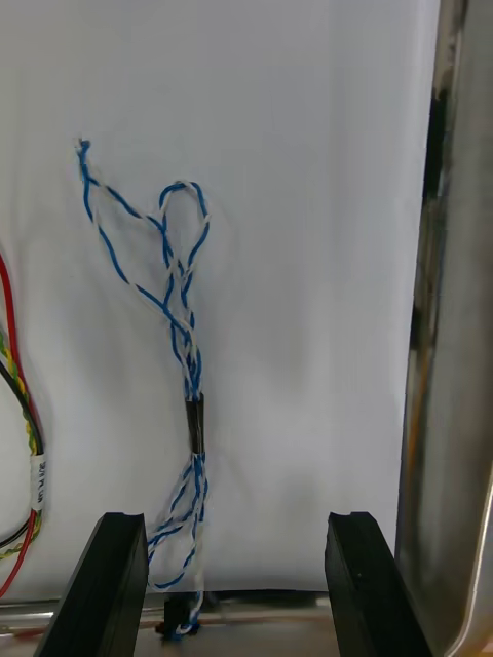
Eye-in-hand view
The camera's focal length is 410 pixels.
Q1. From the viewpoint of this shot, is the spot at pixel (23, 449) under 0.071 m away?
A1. no

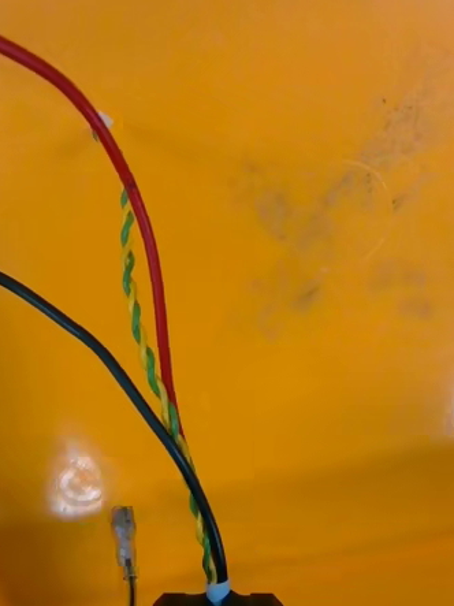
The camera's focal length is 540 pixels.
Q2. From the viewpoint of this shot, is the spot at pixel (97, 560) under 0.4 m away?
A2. yes

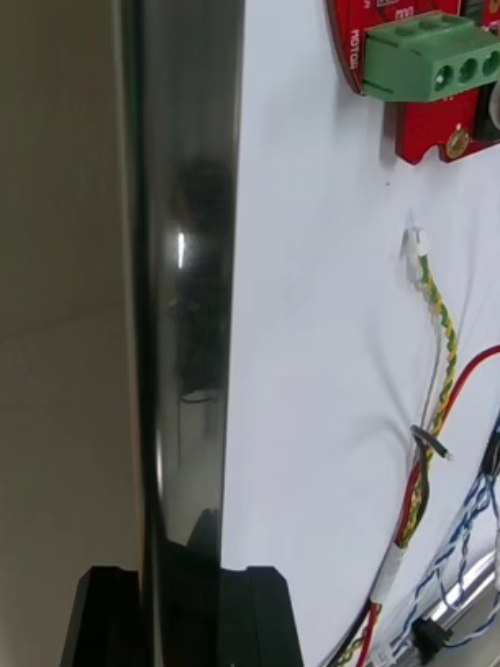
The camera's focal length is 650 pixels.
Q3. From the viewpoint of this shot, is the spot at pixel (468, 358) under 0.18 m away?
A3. no

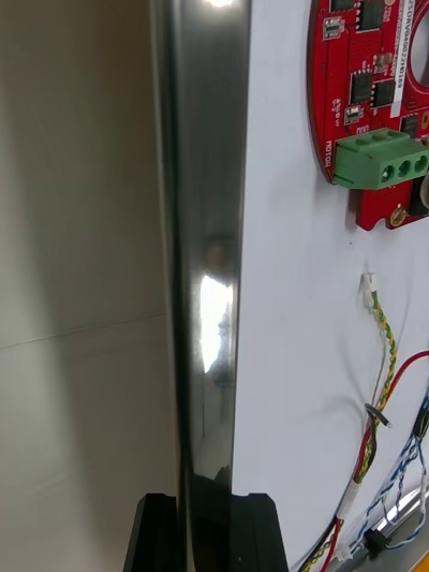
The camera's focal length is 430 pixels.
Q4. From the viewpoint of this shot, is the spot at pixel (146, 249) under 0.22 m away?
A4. yes

